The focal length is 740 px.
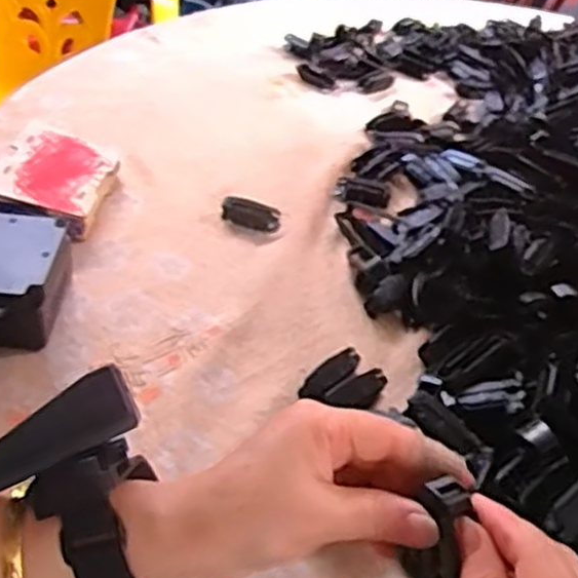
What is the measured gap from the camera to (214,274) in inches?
21.99

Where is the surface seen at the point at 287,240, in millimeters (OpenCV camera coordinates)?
(-1, -40, 598)

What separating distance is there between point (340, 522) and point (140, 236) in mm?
325

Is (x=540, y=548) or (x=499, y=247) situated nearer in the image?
(x=540, y=548)

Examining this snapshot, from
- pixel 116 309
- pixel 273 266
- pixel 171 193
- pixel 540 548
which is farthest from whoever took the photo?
pixel 171 193

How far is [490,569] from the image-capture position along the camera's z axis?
30.7 cm

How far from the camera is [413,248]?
56.8 centimetres

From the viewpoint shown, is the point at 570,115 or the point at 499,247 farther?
the point at 570,115

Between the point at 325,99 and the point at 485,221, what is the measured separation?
0.282 meters

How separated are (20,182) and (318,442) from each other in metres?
0.344

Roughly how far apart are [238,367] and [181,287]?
0.086 meters

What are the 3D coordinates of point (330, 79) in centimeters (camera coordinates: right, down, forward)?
(4.6, -23.6, 81.8)

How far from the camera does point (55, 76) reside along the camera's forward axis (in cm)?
76.9

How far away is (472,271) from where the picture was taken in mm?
554

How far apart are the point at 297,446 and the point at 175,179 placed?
37.5 centimetres

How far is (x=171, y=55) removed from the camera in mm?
842

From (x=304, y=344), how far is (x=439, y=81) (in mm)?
485

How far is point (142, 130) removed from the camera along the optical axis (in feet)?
2.286

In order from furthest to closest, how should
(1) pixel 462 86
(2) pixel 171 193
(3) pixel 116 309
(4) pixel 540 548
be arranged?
1. (1) pixel 462 86
2. (2) pixel 171 193
3. (3) pixel 116 309
4. (4) pixel 540 548

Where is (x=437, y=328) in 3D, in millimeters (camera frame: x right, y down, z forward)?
(103, 26, 527)

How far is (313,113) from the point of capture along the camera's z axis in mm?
772

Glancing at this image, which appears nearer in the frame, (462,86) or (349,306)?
(349,306)

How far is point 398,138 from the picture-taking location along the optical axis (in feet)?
2.376
